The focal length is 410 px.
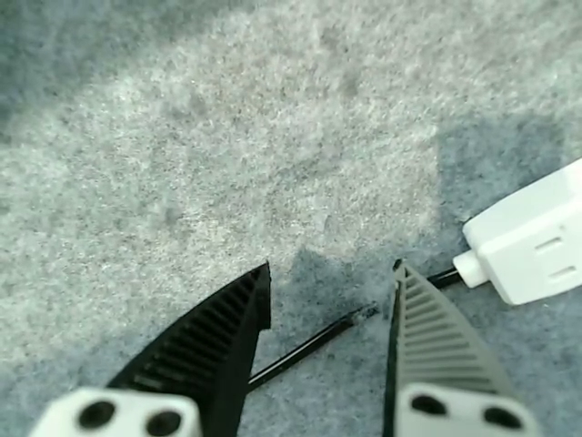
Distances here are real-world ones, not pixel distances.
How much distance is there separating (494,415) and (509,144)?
0.283ft

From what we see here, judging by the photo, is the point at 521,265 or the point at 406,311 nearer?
the point at 406,311

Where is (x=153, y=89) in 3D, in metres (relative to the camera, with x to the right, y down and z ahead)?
(-0.041, -0.038, 0.122)

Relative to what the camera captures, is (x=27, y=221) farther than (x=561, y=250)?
Yes

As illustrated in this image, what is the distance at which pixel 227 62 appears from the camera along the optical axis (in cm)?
11.9

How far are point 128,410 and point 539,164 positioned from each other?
13.0 cm

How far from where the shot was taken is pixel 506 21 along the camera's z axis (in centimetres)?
11.2

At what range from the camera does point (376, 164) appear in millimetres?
130

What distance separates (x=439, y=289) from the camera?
0.145m

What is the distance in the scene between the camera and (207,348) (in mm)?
93

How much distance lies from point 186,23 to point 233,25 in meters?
0.013

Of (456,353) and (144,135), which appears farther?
(144,135)

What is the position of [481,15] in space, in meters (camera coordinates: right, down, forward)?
(0.052, -0.055, 0.112)

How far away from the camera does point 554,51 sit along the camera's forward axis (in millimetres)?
115

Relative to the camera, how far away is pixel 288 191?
0.441 feet

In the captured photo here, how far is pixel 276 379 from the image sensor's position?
0.551 ft

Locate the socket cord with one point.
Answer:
(310,346)
